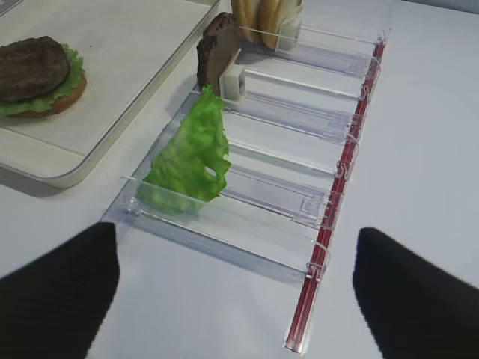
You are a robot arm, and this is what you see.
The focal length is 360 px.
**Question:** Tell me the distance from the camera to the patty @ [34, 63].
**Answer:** Approximately 39.8 cm.

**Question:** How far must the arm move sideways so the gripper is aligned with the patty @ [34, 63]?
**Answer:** Just about 22.1 cm left.

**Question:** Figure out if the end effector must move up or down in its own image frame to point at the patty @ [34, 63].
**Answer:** Up in the wrist-cam view.

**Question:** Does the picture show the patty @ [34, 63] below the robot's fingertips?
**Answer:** No.

